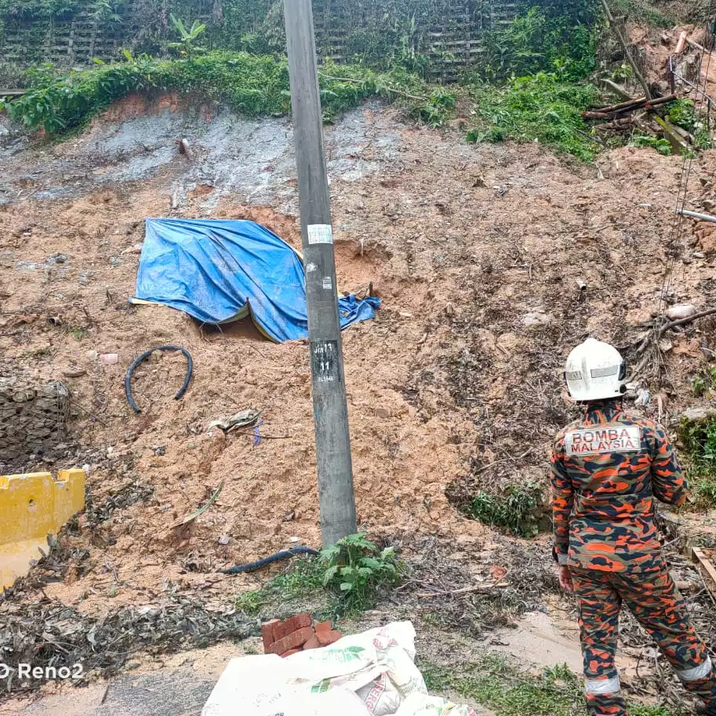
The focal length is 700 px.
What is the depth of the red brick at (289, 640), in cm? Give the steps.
Edge pixels: (267, 652), (314, 631)
Actual size: about 26.7 cm
Size in the image = sqrt((314 - 267)^2 + (652 - 631)^2) = 51 px
Depth = focal length * actual size / size in the image = 700 * 26.7 / 51 = 366.5 cm
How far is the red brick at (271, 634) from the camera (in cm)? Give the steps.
Edge pixels: (270, 620), (267, 653)
Actual size: about 18.0 cm
Size in the image = sqrt((270 - 267)^2 + (653 - 620)^2) = 33 px
Depth = focal length * actual size / size in the image = 700 * 18.0 / 33 = 381.8 cm
